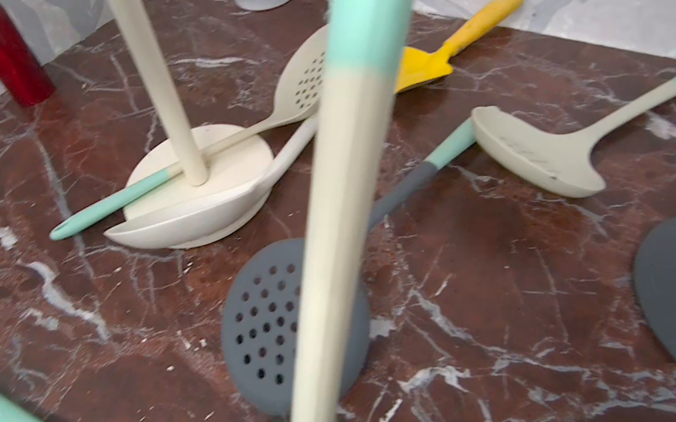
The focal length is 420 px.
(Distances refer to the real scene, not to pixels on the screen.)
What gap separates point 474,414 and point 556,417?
4.4 cm

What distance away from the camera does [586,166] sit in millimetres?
344

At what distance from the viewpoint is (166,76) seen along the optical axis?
29.7 cm

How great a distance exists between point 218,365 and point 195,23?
452mm

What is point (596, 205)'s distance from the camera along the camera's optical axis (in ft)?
1.103

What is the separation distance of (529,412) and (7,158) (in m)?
0.518

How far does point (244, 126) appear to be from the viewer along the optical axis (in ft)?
1.383

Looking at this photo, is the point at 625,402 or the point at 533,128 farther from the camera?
the point at 533,128

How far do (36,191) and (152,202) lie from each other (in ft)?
0.441

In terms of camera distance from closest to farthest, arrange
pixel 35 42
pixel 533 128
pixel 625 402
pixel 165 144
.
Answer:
pixel 625 402 → pixel 533 128 → pixel 165 144 → pixel 35 42

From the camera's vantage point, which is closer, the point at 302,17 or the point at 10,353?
the point at 10,353

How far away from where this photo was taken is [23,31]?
56.3 cm

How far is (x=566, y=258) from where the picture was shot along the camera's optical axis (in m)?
0.311

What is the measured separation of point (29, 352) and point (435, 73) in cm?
41.1

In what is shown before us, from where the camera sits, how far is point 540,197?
1.127 ft

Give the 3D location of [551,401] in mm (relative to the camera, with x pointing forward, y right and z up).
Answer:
(257, 121, -101)

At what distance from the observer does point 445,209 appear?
34.2cm

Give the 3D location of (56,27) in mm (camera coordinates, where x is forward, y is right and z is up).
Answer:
(597, -431, 262)

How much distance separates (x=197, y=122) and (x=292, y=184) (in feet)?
0.460

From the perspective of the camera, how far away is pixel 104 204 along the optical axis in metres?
0.350

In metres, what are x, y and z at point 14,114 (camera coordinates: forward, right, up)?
(0.467, -0.388, 0.108)

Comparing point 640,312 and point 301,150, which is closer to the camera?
point 640,312

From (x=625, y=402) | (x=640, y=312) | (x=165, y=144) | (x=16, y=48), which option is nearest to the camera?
(x=625, y=402)
